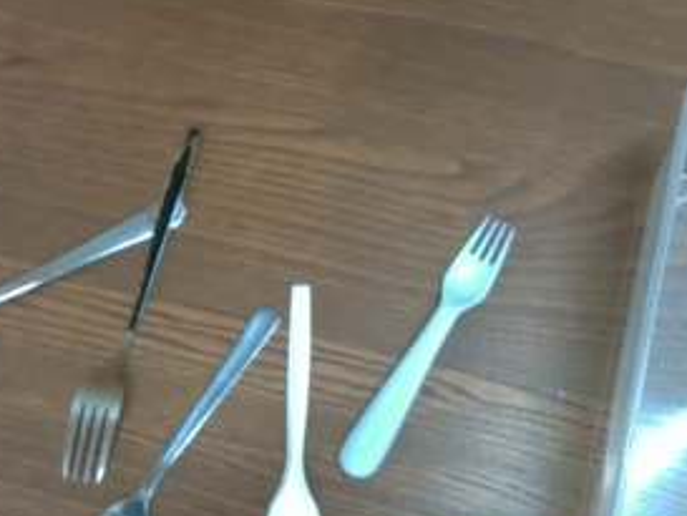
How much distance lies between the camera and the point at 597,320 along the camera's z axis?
44.3 cm

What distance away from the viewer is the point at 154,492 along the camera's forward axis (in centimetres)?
43.7

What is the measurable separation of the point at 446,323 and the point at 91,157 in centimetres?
22.3

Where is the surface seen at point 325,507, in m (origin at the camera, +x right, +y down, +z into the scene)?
(-0.008, 0.130, 0.426)

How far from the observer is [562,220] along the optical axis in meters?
0.463

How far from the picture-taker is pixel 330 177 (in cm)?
48.4

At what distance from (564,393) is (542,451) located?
0.034 m

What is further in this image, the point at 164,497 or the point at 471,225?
the point at 471,225

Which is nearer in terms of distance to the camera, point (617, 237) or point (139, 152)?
point (617, 237)

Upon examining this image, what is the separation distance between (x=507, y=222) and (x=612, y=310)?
7.9 centimetres

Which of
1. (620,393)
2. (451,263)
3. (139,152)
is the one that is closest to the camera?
(620,393)

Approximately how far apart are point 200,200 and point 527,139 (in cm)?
19.2

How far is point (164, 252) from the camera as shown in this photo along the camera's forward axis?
478mm

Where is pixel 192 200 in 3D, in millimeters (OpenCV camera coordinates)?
(-82, -32, 487)

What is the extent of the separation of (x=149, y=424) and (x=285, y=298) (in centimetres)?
9.7

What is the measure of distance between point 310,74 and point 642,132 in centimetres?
20.2

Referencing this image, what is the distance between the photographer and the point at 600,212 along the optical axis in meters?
0.463

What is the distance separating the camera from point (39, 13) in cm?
53.3

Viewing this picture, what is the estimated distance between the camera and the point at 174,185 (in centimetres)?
48.8

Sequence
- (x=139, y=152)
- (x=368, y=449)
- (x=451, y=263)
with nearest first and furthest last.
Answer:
(x=368, y=449) < (x=451, y=263) < (x=139, y=152)

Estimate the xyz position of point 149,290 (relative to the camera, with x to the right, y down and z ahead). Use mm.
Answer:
(-103, 19, 471)

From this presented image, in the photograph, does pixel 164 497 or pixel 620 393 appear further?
pixel 164 497

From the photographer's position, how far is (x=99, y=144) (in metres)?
0.503
